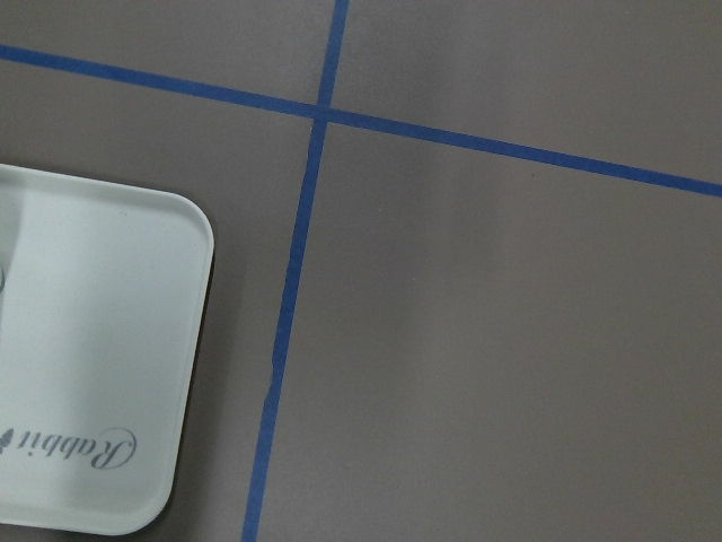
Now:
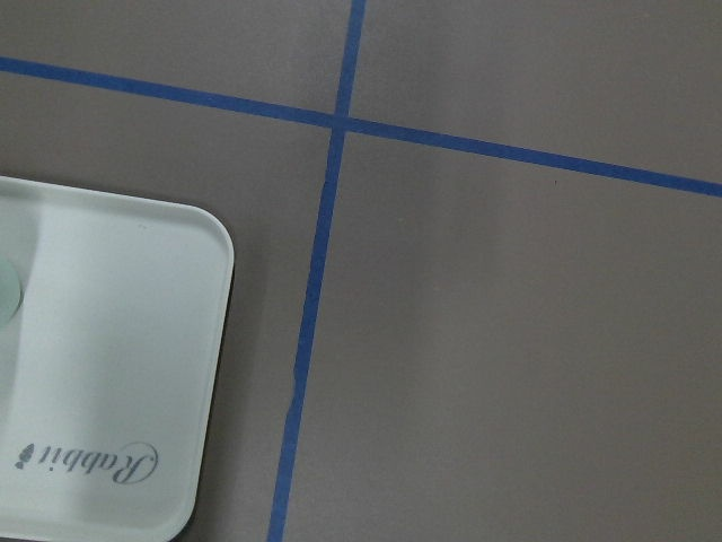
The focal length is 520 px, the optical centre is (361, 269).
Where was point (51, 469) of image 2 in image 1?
[30, 454]
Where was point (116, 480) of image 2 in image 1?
[94, 465]
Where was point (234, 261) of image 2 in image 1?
[213, 249]
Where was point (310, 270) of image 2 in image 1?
[290, 259]
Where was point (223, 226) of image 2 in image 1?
[204, 214]
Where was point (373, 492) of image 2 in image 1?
[350, 480]
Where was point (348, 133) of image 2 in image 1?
[329, 124]
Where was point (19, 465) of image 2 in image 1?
[1, 450]
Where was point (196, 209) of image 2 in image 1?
[178, 197]
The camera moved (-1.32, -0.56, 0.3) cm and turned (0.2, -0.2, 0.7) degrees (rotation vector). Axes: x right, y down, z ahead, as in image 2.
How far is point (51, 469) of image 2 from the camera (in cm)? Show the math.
Same point in image 1: (30, 454)
Lens distortion: small
With the camera's turn undone = (30, 454) rotated by (-0.2, 0.2, -0.7) degrees = (34, 460)
Parallax in x = 34 − 51 = -17 px
Pixels from centre = 34 − 361 = -327 px
Depth = (focal length × move right − pixels from centre × move ahead) ÷ parallax = (520 × (-1.32) − (-327) × 0.3) ÷ (-17) = (-686.4 − (-98.1)) ÷ (-17) = -588.3 ÷ (-17) = 34.6 cm
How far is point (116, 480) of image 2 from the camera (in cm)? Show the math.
Same point in image 1: (94, 465)
Lens distortion: small
With the camera's turn undone = (94, 465) rotated by (-0.2, 0.2, -0.7) degrees = (98, 470)
Parallax in x = 98 − 116 = -18 px
Pixels from centre = 98 − 361 = -263 px
Depth = (focal length × move right − pixels from centre × move ahead) ÷ parallax = (520 × (-1.32) − (-263) × 0.3) ÷ (-18) = (-686.4 − (-78.9)) ÷ (-18) = -607.5 ÷ (-18) = 33.8 cm
